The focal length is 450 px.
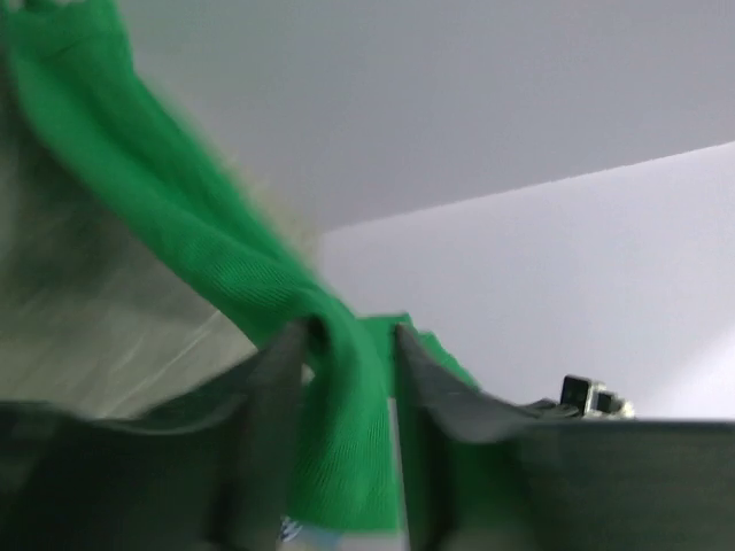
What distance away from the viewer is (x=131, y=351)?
44.8 cm

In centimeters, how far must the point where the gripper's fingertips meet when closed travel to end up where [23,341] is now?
33.3

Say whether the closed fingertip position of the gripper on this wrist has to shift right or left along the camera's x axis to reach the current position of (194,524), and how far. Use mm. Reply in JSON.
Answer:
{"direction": "left", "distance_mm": 19}

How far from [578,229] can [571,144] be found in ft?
0.55

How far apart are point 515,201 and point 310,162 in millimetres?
419

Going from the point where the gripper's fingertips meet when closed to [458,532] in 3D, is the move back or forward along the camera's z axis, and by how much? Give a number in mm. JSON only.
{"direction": "back", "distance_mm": 89}

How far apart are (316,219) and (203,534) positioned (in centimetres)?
92.6

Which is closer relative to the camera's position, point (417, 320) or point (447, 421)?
point (447, 421)

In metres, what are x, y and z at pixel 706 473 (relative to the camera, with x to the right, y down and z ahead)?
(0.024, 0.014, 0.031)

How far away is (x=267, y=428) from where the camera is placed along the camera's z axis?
0.318 feet

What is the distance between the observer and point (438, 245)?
931mm

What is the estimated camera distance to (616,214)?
82.9cm

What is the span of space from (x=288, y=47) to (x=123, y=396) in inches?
16.45

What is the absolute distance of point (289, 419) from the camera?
12.4 centimetres

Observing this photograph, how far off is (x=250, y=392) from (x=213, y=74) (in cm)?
56.0

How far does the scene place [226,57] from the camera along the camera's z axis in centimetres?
52.6

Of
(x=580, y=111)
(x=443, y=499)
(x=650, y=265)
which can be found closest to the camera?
(x=443, y=499)

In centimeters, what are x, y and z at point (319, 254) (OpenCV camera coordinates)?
(-9.9, -5.2, 97.6)

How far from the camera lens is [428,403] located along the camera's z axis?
0.08 m

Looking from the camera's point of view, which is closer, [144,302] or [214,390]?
[214,390]

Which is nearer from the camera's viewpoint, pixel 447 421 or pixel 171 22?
pixel 447 421

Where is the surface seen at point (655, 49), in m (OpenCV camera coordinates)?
(0.371, -0.293, 0.570)

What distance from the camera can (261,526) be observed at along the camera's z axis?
94 millimetres

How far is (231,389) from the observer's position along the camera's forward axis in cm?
8.8

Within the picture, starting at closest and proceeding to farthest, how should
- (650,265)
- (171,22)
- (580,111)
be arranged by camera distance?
(171,22), (580,111), (650,265)

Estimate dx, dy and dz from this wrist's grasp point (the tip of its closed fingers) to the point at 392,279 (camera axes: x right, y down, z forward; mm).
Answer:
(61, -16, 794)

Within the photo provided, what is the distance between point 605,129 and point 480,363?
45.5 cm
